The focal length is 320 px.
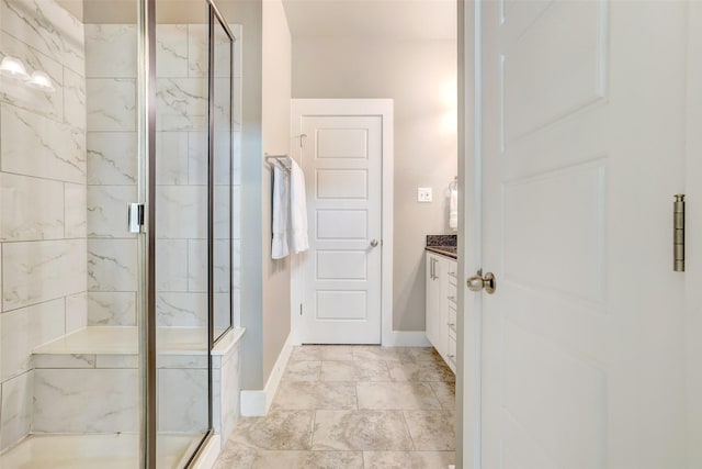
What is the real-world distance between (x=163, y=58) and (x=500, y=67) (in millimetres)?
1485

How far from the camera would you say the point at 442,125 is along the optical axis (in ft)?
9.35

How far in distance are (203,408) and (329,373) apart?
1.00 m

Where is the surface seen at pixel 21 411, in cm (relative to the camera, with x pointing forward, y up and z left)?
(135, -74, 138)

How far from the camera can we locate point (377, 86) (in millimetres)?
2834

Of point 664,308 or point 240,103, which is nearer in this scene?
point 664,308

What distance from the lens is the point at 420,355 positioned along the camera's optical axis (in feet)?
8.76

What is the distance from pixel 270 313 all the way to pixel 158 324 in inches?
26.6

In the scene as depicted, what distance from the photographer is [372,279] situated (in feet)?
9.46

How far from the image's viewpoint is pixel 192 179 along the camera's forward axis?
1668 mm

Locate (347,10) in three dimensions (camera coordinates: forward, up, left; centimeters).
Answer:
(245, 170, 3)

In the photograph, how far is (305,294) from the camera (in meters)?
2.88

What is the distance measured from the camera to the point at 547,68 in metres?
0.71

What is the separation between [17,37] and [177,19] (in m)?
0.64

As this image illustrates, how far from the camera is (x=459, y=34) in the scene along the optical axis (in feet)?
3.89

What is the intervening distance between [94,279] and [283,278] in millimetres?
1124

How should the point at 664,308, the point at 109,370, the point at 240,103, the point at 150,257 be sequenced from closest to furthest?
the point at 664,308 < the point at 150,257 < the point at 109,370 < the point at 240,103

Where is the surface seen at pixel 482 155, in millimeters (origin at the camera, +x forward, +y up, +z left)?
(1021, 249, -414)

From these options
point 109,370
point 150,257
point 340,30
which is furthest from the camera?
point 340,30

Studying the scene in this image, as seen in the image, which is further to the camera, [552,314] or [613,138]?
[552,314]

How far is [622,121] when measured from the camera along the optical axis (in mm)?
523

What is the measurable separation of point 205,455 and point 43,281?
110cm

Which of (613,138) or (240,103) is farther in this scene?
(240,103)
